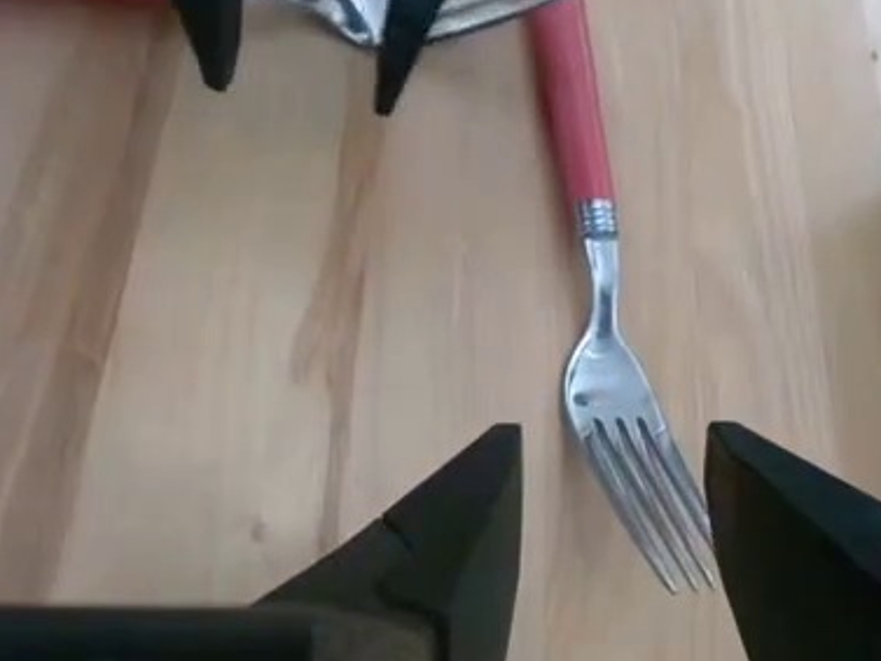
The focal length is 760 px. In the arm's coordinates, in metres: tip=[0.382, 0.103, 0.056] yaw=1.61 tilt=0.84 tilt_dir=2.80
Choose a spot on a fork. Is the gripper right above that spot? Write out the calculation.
Fork: pixel (615, 414)
Where the gripper would land: (480, 508)
Offset right in the image: about 0.034 m
Offset up in the image: about 0.025 m
Image right, in the arm's axes = (cos(yaw), sin(yaw)) = (cos(1.61), sin(1.61)) = (-0.039, 0.999)
Image up, in the arm's axes = (-sin(yaw), cos(yaw)) = (-0.999, -0.039)
Move = offset right * image right + offset up * image up = 0.034 * (-0.039, 0.999) + 0.025 * (-0.999, -0.039) = (-0.026, 0.033) m
Target = tip + move = (0.382, 0.103) + (-0.026, 0.033) = (0.356, 0.136) m
Length of the move = sqrt((-0.026)^2 + 0.033^2) = 0.042 m
Lined up (within 0.02 m)? 0.042 >= 0.02, so no
